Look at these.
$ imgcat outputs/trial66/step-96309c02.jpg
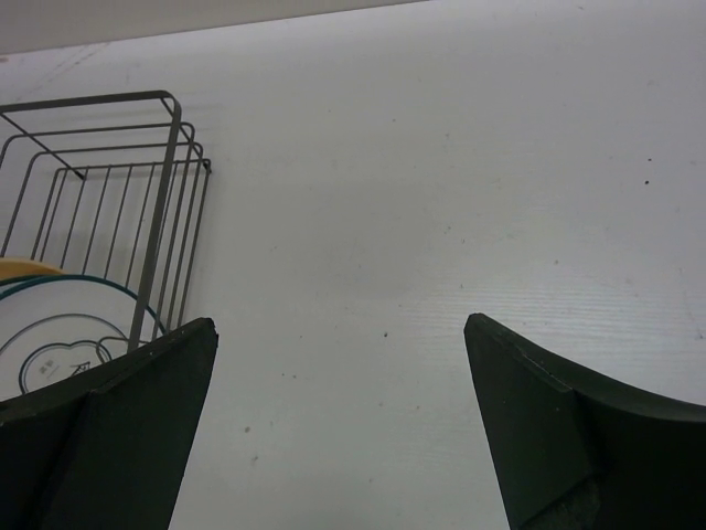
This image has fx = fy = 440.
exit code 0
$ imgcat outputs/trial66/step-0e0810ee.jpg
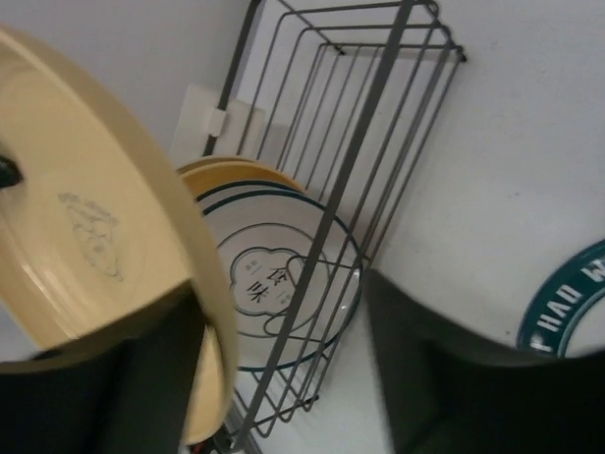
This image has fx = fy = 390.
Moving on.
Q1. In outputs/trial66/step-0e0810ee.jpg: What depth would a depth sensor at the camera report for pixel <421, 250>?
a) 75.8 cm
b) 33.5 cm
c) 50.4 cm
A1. b) 33.5 cm

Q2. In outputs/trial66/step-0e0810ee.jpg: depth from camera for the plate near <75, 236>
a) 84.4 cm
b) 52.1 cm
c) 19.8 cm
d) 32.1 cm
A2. c) 19.8 cm

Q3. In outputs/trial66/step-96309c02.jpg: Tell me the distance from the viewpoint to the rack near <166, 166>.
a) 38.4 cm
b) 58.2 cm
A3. a) 38.4 cm

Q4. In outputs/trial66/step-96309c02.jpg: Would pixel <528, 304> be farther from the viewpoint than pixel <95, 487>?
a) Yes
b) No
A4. a) Yes

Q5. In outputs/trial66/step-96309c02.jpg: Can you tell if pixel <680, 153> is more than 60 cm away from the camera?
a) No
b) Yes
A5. a) No

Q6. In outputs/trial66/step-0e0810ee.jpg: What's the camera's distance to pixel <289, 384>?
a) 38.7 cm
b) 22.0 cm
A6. a) 38.7 cm

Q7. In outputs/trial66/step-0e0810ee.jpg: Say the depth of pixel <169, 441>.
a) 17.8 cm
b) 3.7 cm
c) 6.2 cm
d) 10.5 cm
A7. d) 10.5 cm

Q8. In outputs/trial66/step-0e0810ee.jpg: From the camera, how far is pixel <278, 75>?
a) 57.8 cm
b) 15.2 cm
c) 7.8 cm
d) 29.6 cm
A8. a) 57.8 cm

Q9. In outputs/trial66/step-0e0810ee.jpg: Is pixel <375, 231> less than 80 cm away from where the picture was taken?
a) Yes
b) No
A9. a) Yes

